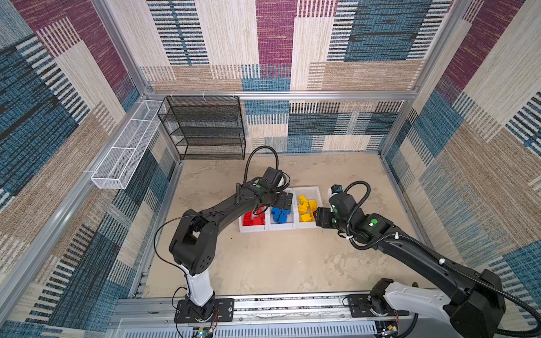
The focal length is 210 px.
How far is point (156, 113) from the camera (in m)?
0.862
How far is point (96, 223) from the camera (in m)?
0.691
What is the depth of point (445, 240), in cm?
83.2
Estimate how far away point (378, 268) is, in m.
0.839
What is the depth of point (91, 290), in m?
0.668
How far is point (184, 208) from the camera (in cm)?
102.6
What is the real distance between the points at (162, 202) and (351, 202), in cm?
93.7
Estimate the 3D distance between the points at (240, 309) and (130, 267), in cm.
47.0
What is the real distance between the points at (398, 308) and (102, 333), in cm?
93.7
